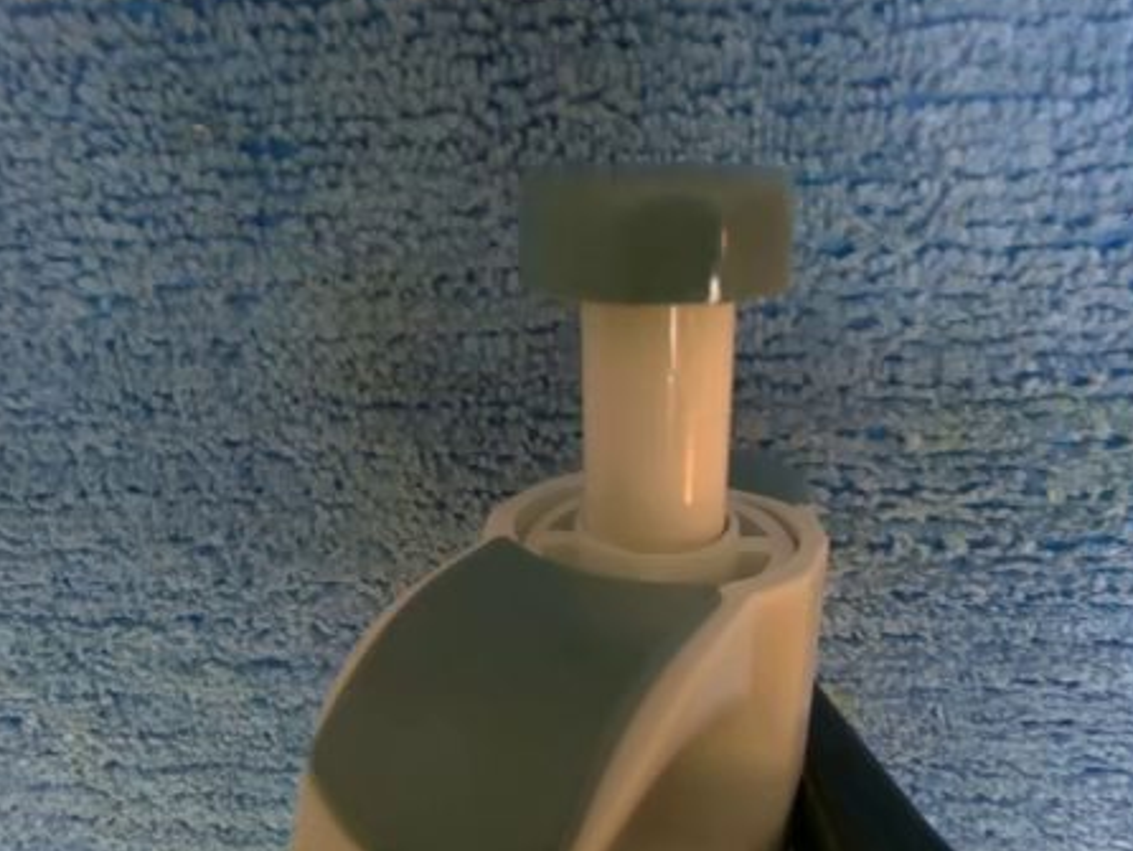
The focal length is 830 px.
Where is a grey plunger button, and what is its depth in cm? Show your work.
Position in the image: (671, 232)
Opposite edges: (522, 234), (791, 234)
Span in the image = 791 - 522 = 269 px
Real span ≈ 2.2 cm
Depth = focal length × real span / span in the image = 830 × 2.2 / 269 = 6.8 cm
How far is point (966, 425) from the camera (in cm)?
9.4
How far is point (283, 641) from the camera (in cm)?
11.6
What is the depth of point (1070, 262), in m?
0.085
